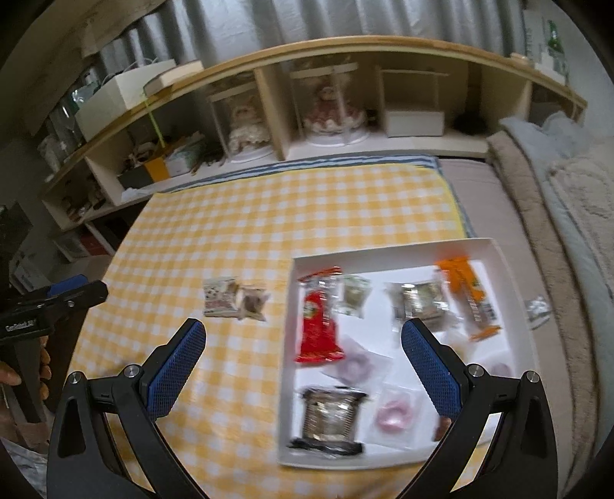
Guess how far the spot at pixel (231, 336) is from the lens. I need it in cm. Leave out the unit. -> 30.8
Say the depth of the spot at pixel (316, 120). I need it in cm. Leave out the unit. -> 53.8
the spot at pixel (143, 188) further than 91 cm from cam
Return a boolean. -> False
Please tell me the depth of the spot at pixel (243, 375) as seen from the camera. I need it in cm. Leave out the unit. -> 27.2
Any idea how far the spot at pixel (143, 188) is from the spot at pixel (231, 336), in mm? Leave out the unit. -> 675
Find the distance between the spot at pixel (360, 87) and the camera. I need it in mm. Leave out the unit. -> 491
